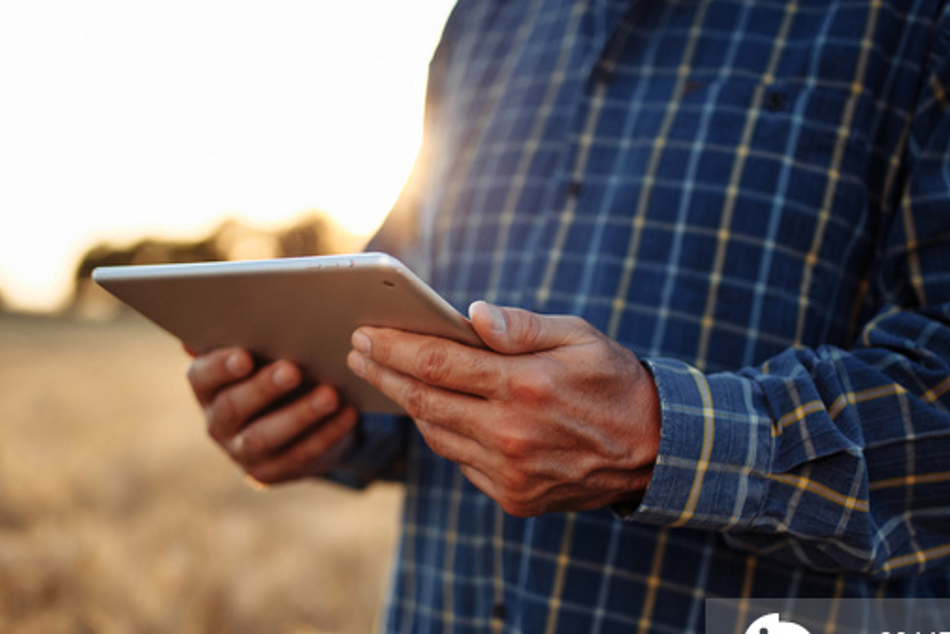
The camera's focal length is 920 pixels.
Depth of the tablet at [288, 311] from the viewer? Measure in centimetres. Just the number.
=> 50.0
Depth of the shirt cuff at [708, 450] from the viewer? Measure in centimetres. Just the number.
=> 46.9
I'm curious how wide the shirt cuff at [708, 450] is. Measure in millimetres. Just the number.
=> 78
